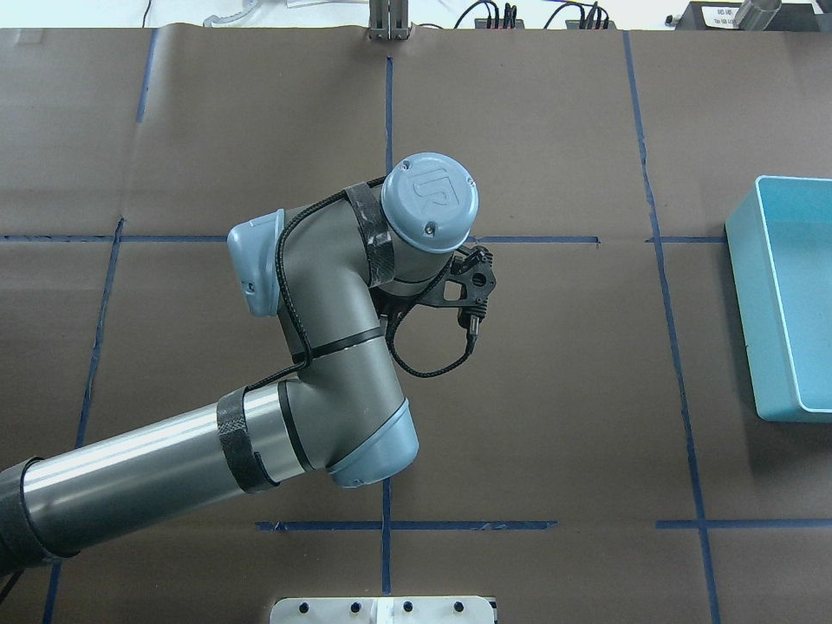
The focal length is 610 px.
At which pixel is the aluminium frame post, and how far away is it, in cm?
(388, 20), 99.2 cm
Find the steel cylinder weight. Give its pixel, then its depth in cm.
(752, 15), 107.6 cm
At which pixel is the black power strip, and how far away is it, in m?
(479, 16), 1.184 m
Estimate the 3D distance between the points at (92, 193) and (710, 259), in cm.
93.4
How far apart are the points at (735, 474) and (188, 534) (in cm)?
70.2
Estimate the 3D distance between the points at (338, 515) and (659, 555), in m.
0.401
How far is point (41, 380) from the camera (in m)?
0.821
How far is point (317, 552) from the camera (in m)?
0.744
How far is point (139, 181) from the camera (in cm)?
92.9
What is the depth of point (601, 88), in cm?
99.8
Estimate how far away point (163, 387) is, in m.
0.819
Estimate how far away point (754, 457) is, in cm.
79.3
